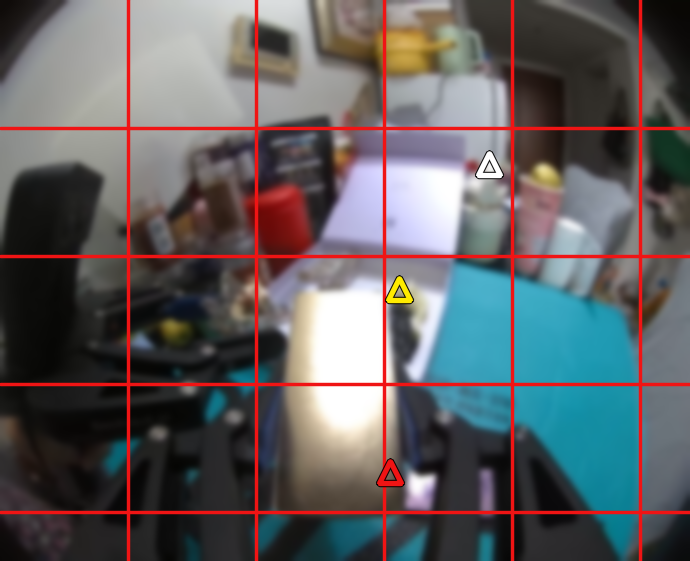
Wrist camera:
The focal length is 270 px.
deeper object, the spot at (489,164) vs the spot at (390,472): the spot at (489,164)
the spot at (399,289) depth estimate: 37.7 cm
